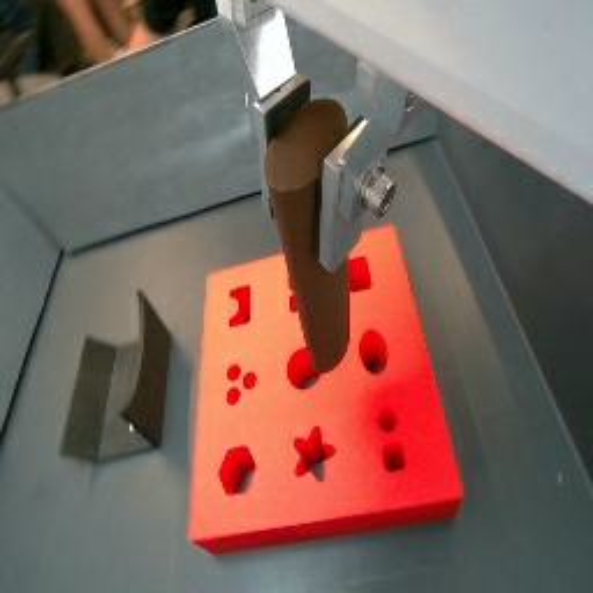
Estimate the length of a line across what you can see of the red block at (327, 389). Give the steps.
Physical size ~ 22.7 cm
Opposite edges: (199, 415), (433, 368)
Size in pixels = sqrt((433 - 199)**2 + (415 - 368)**2) = 239 px
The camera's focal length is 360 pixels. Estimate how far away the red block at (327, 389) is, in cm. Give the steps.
Depth = focal length * physical size / size in pixels = 360 * 22.7 / 239 = 34.2 cm
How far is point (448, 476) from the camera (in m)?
0.287
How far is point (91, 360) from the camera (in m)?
0.458
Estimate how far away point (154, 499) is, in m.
0.387
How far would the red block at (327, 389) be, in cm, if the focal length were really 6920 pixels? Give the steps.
Depth = focal length * physical size / size in pixels = 6920 * 22.7 / 239 = 657.3 cm
